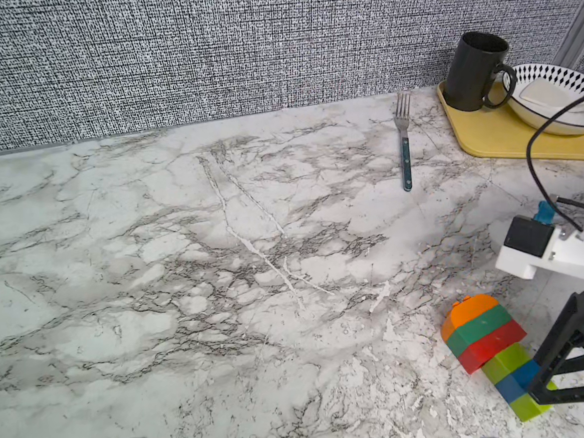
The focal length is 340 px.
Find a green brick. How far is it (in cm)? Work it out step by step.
Pixel: (511, 359)
Edges: (487, 375), (524, 349)
Apparent span = sqrt((524 - 487)**2 + (375 - 349)**2) = 45 px
Actual span ~ 4.2 cm
Depth = focal length * actual span / apparent span = 340 * 4.2 / 45 = 31.7 cm
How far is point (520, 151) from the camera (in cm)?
54.2
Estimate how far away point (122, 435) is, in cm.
29.3
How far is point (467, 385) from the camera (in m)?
0.33
